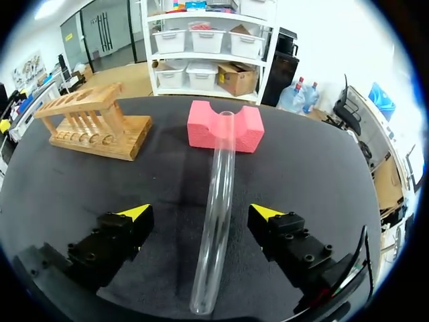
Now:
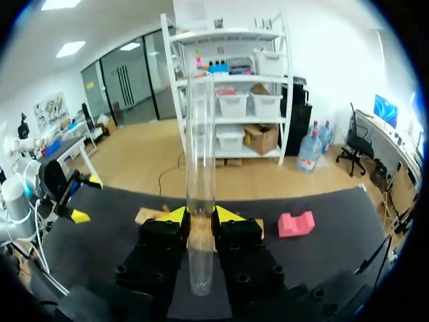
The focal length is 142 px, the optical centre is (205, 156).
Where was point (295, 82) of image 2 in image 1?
[283, 33]
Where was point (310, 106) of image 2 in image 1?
[297, 60]
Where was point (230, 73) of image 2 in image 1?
[207, 10]
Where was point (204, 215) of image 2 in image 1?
moved
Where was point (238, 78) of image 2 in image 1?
[215, 14]
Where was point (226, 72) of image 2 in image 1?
[203, 8]
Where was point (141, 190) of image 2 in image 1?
hidden
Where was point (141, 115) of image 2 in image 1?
[118, 59]
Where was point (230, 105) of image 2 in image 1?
[204, 40]
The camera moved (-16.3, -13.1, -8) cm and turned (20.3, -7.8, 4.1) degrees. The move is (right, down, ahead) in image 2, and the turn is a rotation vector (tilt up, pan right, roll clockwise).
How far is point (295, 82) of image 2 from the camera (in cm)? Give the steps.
In image 1: (283, 33)
Lens distortion: too large to triangulate
Depth ≈ 128.1 cm
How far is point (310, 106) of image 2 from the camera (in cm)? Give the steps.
In image 1: (297, 60)
Lens distortion: too large to triangulate
Depth ≈ 122.2 cm
